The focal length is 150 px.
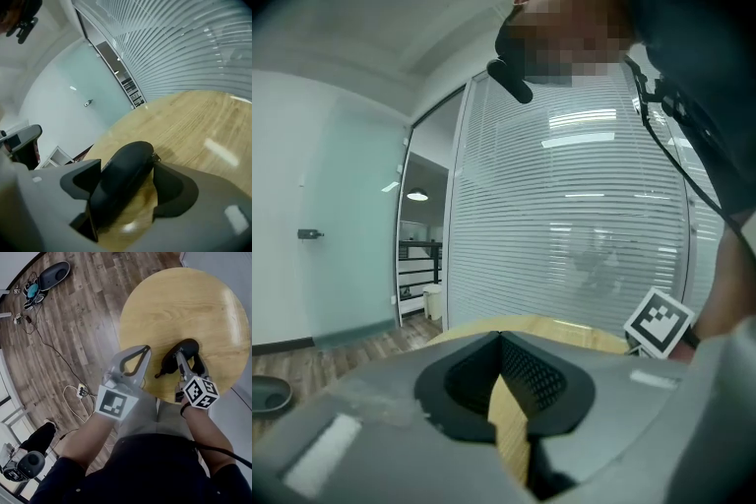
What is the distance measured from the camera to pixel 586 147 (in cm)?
49.3

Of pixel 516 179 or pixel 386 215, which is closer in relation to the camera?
pixel 516 179

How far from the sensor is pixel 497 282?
731 mm

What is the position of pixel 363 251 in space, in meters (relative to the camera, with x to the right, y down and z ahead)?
(-1.297, -0.007, 1.045)

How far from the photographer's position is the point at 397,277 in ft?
4.483

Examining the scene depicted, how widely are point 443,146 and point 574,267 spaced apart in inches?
94.45

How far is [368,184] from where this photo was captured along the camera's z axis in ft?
3.280

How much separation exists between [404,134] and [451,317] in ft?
6.318

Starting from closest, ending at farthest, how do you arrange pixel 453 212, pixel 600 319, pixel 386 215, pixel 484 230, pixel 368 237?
pixel 600 319
pixel 484 230
pixel 453 212
pixel 368 237
pixel 386 215

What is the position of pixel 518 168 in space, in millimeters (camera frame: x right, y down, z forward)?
(70, -384, 635)

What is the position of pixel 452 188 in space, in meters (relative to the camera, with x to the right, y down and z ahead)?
(-0.305, -0.383, 0.816)

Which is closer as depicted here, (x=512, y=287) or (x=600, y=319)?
(x=600, y=319)

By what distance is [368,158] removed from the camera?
93.0 centimetres

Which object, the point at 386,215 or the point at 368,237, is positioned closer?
the point at 368,237

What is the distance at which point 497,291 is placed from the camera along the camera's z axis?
0.732 m

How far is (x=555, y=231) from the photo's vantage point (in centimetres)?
58.7

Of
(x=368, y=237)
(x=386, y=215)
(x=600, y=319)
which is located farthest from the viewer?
(x=386, y=215)

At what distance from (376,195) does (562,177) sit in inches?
61.72

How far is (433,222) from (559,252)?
2.240m

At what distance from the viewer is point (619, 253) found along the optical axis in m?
0.477

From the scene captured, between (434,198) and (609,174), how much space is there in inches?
96.18

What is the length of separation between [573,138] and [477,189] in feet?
1.677

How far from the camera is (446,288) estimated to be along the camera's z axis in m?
0.902
